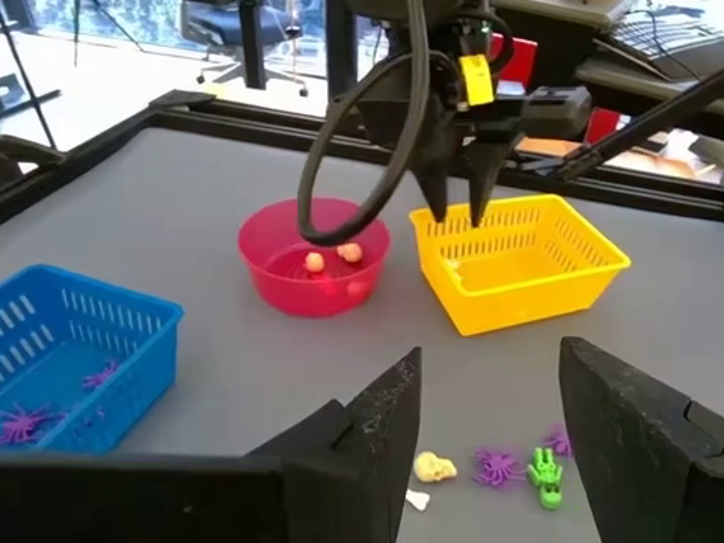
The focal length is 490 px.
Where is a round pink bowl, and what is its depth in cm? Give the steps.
Location: (306, 294)
Endpoints: (239, 244), (378, 277)
Size in the image = sqrt((378 - 239)**2 + (277 - 244)**2) = 143 px
Real size ~ 11.1 cm
Depth = focal length * real size / size in the image = 490 * 11.1 / 143 = 38.0 cm
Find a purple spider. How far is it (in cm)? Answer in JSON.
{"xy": [498, 466], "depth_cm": 29.0}
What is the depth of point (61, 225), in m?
0.431
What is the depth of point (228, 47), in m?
2.510
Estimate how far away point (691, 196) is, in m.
0.593
